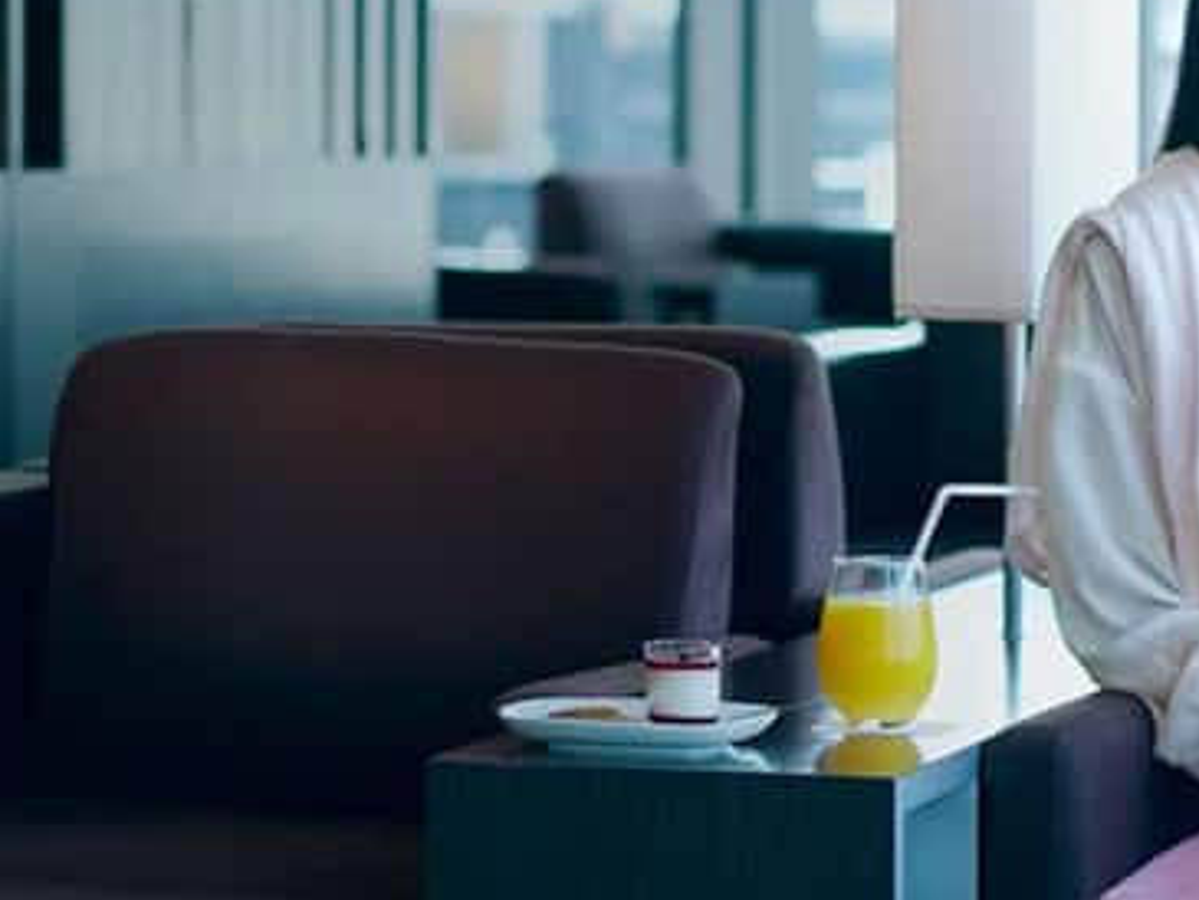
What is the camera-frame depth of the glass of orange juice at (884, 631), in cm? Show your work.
Edge pixels: (877, 556), (877, 727)
True size parallel to the image plane ~ 10.9 cm
Size in pixels = 727 - 556 = 171 px
Focal length ~ 3670 px
Distance from the camera = focal length * true size / size in pixels = 3670 * 10.9 / 171 = 233.9 cm
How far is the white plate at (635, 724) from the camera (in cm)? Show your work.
Edge pixels: (498, 721), (773, 728)
True size parallel to the image plane ~ 16.6 cm
Size in pixels = sqrt((773 - 498)**2 + (728 - 721)**2) = 275 px
Distance from the camera = focal length * true size / size in pixels = 3670 * 16.6 / 275 = 221.5 cm
